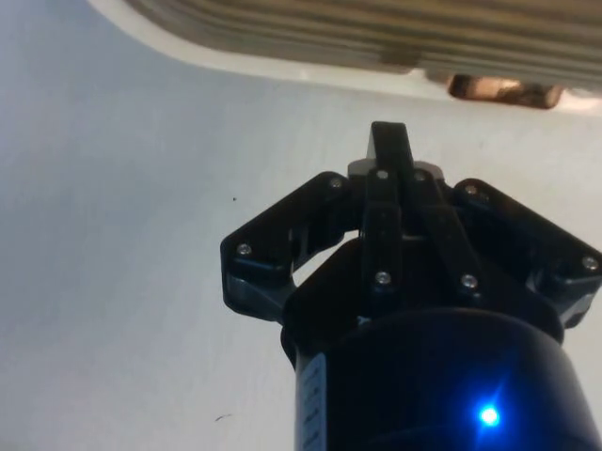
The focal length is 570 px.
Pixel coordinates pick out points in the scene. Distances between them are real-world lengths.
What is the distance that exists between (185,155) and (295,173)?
0.076m

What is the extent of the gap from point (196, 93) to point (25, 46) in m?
0.105

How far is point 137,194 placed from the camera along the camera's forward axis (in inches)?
15.85

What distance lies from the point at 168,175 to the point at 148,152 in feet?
0.067

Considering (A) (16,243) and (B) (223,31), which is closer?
(B) (223,31)

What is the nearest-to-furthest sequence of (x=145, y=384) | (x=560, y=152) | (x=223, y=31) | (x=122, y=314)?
(x=223, y=31) → (x=560, y=152) → (x=122, y=314) → (x=145, y=384)

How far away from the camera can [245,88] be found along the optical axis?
1.218 feet

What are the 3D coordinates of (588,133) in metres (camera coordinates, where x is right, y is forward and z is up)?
(0.197, 0.399, 0.070)

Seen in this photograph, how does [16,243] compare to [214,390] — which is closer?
[16,243]

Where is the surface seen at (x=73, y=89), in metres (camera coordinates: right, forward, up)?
(-0.145, 0.366, 0.093)

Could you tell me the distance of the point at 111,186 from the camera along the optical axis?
1.307ft

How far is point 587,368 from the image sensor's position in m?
0.510

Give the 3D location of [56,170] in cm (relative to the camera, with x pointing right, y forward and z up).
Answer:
(-16.6, 39.0, 4.4)

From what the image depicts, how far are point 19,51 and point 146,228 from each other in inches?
5.46

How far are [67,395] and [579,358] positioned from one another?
0.442 meters

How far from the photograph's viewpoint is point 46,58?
1.168 ft

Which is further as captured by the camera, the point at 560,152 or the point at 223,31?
the point at 560,152

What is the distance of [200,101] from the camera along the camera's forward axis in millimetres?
374

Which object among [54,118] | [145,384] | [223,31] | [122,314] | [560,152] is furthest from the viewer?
[145,384]

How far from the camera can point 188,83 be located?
1.206ft

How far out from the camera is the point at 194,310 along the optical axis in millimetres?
454

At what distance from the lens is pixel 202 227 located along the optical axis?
0.418 meters
